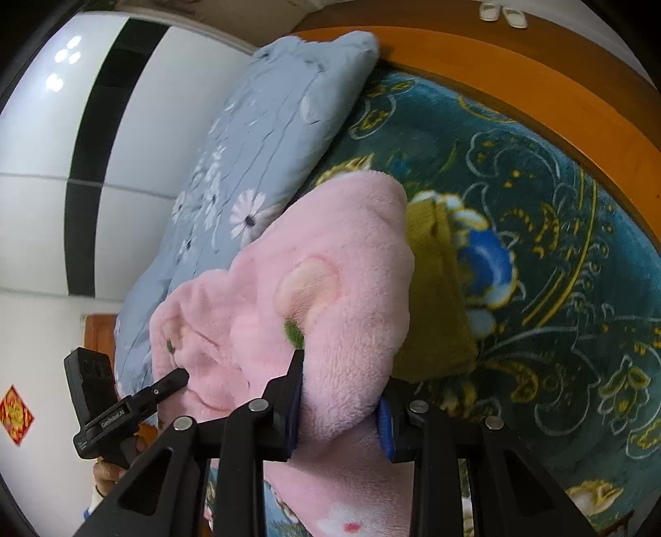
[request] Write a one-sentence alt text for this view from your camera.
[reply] A black gripper holds a fluffy fabric item above a bed with a patterned cover and a flowery pillow.
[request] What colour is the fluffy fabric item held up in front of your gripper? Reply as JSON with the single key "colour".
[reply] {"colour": "pink"}
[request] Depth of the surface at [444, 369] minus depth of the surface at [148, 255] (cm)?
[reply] -113.8
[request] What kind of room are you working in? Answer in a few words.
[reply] A bedroom
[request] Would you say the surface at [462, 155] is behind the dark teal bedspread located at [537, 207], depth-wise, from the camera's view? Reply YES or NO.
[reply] YES.
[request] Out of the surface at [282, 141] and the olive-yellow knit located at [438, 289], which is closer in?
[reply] olive-yellow knit located at [438, 289]
